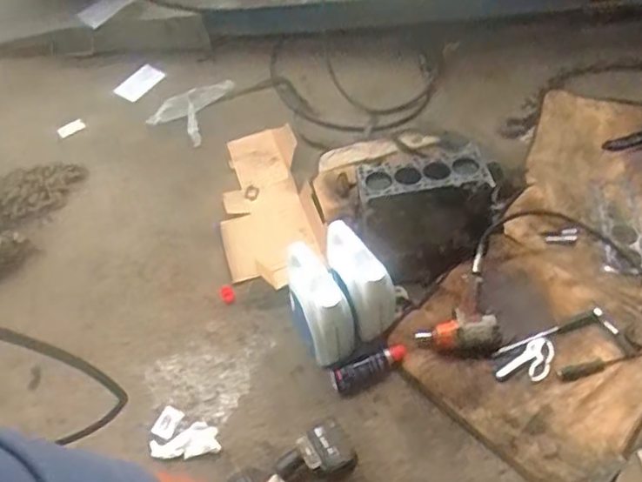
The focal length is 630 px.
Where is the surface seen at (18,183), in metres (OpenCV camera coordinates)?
(-1.028, -0.197, 2.150)

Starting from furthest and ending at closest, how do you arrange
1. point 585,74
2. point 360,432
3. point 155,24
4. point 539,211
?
1. point 155,24
2. point 585,74
3. point 539,211
4. point 360,432

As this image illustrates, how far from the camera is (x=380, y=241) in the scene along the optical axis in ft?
5.26

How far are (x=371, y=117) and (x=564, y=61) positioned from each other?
603 millimetres

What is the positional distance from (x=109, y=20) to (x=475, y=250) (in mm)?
1459

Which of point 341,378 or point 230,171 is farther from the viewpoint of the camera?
point 230,171

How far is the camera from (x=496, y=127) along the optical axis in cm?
187.4

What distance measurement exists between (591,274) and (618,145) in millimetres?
439

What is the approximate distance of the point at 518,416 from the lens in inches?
56.43

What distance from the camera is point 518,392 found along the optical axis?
1460mm

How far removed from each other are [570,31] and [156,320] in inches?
57.46

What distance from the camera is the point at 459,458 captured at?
141.1 cm

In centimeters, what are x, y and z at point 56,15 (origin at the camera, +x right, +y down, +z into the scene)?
(-90.7, -77.6, 217.3)

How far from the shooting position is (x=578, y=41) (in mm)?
1887

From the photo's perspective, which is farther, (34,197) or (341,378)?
(34,197)

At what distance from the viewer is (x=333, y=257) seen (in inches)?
57.66

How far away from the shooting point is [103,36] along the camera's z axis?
228.6cm

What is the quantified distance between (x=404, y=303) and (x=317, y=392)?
1.037 feet

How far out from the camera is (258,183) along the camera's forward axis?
178.7 cm

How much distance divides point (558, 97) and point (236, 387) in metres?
1.25

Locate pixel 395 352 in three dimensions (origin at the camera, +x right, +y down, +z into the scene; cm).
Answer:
(17.6, 26.5, 149.9)

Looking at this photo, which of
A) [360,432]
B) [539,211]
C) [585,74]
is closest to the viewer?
[360,432]

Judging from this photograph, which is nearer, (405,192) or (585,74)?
(405,192)
